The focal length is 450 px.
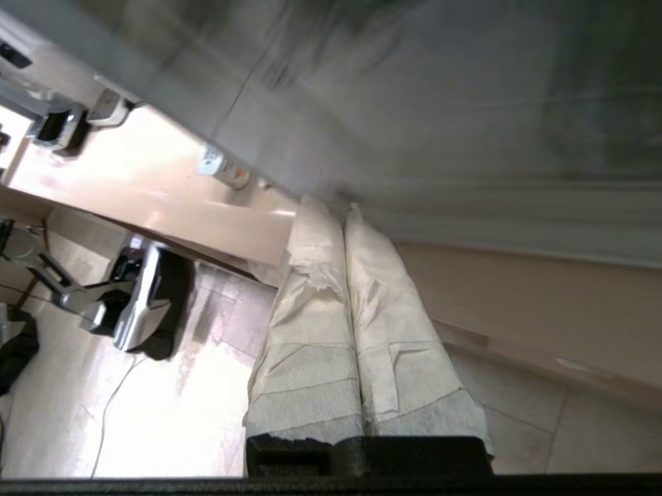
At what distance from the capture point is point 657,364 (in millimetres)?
308

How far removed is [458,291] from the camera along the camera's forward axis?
0.406 metres

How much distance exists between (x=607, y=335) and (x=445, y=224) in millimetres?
156

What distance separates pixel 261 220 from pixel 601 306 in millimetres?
406

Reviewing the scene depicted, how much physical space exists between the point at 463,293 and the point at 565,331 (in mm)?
85

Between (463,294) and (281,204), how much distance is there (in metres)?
0.279

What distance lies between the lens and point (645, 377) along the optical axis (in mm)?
309

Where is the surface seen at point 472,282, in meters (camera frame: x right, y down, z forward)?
(0.123, 0.030, 0.401)

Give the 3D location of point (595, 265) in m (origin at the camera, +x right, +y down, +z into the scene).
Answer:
(0.197, 0.013, 0.348)

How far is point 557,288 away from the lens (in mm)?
359

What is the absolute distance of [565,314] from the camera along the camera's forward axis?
0.350m

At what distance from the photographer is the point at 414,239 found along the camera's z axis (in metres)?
0.449

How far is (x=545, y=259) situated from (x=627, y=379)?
0.336 feet

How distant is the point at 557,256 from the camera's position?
36.6 centimetres

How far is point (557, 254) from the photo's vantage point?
0.361m

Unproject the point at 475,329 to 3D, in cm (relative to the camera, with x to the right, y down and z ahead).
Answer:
(12.1, 6.9, 38.6)

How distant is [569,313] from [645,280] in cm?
5.2

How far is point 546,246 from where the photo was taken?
363 mm
